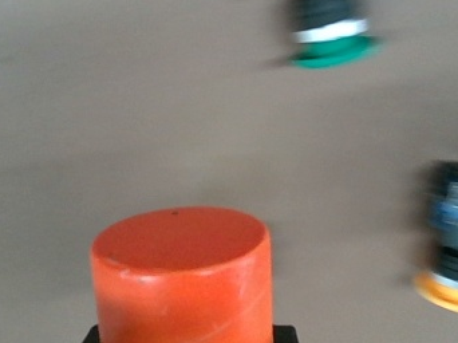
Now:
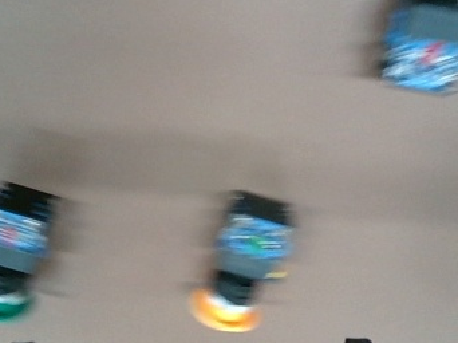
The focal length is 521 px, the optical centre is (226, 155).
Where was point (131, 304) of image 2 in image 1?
[344, 314]
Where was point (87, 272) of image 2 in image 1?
[293, 292]
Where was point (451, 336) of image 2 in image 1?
out of view
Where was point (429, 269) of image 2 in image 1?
out of view
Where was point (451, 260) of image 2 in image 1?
out of view
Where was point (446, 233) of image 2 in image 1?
out of view
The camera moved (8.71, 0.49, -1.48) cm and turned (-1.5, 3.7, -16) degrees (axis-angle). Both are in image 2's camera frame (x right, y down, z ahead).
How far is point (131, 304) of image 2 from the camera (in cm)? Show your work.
In image 1: (344, 314)
Lens distortion: small
With the camera's turn undone = (344, 314) rotated by (1.5, -3.7, 16) degrees = (263, 319)
Parallax in x = 263 - 131 = 132 px
Pixels from centre = 263 - 226 = 37 px
Depth = (focal length · move right - pixels from centre · move ahead) / parallax = (521 · 8.71 - 37 · (-1.48)) / 132 = (4537.91 - (-54.76)) / 132 = 4592.67 / 132 = 34.8 cm
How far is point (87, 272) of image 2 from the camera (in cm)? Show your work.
In image 1: (293, 292)
Lens distortion: small
With the camera's turn undone = (293, 292) rotated by (1.5, -3.7, 16) degrees = (221, 286)
Parallax in x = 221 - 87 = 134 px
Pixels from centre = 221 - 226 = -5 px
Depth = (focal length · move right - pixels from centre · move ahead) / parallax = (521 · 8.71 - (-5) · (-1.48)) / 134 = (4537.91 - 7.4) / 134 = 4530.51 / 134 = 33.8 cm
